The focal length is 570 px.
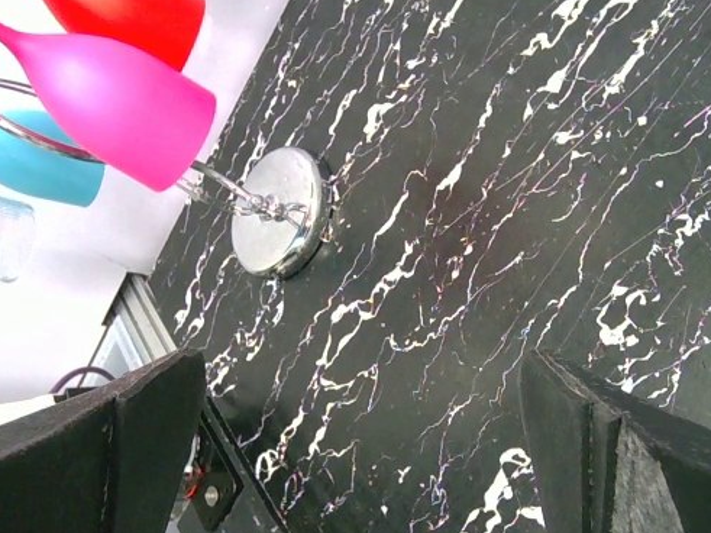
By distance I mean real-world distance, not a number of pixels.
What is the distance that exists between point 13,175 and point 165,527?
0.499m

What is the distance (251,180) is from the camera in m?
0.650

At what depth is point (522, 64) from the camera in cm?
45.6

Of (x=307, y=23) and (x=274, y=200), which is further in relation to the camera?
(x=307, y=23)

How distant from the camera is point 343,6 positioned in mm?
641

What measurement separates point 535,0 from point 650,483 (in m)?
0.470

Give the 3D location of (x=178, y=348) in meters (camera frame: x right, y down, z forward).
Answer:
(-0.218, 0.102, 0.715)

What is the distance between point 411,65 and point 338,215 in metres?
0.158

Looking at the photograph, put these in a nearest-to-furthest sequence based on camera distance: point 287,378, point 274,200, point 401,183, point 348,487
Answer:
1. point 348,487
2. point 401,183
3. point 287,378
4. point 274,200

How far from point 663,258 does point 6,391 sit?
2.879 ft

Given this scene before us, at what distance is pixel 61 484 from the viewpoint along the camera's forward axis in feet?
0.269

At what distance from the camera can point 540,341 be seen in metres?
0.388

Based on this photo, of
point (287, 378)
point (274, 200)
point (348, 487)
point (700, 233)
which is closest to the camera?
point (700, 233)

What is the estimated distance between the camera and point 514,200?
43.0cm

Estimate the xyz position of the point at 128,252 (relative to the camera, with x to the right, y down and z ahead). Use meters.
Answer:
(-0.317, -0.018, 0.819)

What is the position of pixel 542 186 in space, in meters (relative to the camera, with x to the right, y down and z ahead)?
(0.139, -0.059, 0.417)

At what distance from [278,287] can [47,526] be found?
0.528 meters

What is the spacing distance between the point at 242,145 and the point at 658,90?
1.603 feet

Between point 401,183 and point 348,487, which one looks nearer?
point 348,487

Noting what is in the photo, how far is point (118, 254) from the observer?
0.819 metres

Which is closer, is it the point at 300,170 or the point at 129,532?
the point at 129,532

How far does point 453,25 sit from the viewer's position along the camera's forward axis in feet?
1.698

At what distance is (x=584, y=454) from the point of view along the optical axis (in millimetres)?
100
